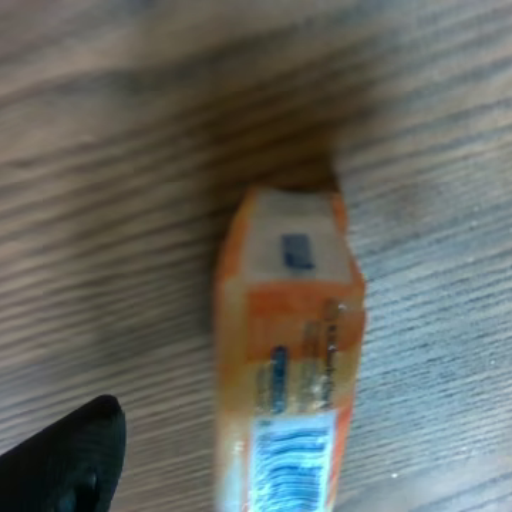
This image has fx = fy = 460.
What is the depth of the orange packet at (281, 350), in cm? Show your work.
Physical span ~ 2.5 cm
Edge pixels: (216, 350), (360, 350)
Apparent span = 360 - 216 = 144 px
Distance from the camera = focal length * physical span / apparent span = 460 * 2.5 / 144 = 8.0 cm
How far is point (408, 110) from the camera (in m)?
0.112
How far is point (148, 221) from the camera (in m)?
0.123
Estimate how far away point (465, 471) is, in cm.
16.5
